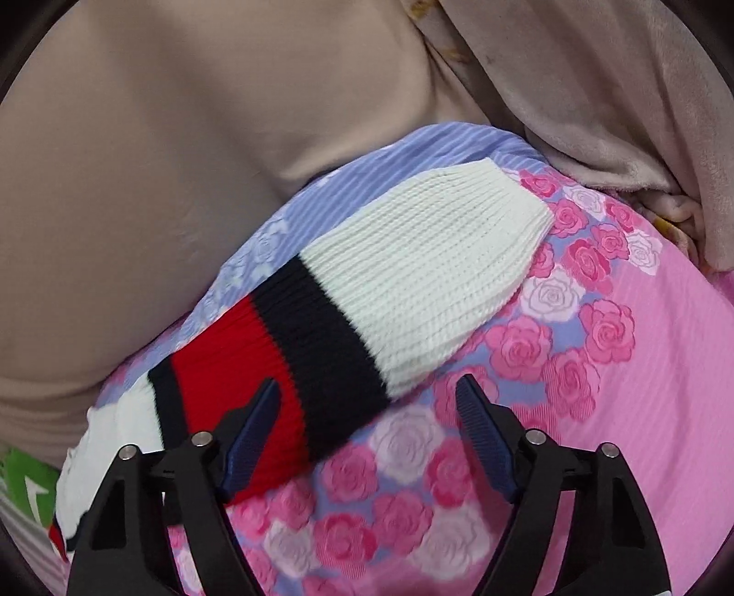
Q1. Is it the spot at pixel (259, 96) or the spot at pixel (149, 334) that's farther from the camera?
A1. spot at pixel (149, 334)

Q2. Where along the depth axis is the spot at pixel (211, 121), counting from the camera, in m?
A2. 0.167

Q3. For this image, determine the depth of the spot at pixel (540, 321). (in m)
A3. 0.122

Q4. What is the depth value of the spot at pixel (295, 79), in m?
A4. 0.158

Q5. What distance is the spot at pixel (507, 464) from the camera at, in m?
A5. 0.062

